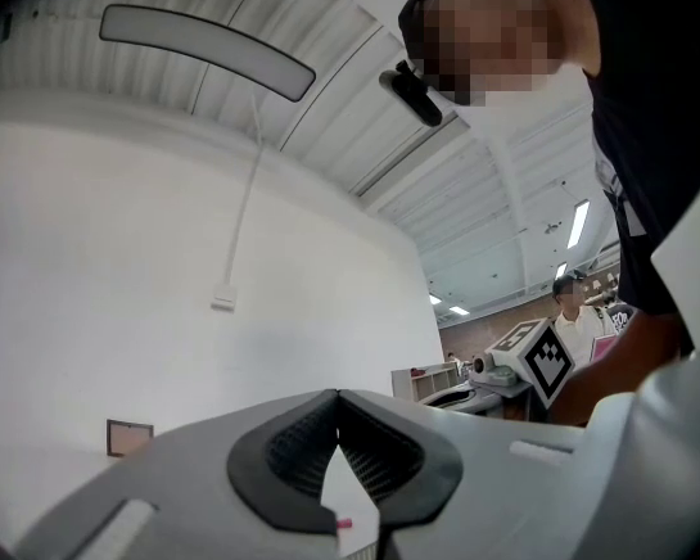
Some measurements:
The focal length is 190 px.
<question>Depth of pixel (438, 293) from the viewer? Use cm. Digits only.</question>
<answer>457</answer>
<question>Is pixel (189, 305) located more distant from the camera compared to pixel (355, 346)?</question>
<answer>no</answer>
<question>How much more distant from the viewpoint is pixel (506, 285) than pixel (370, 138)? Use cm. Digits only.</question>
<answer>308</answer>
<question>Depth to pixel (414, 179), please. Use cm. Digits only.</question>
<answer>161</answer>
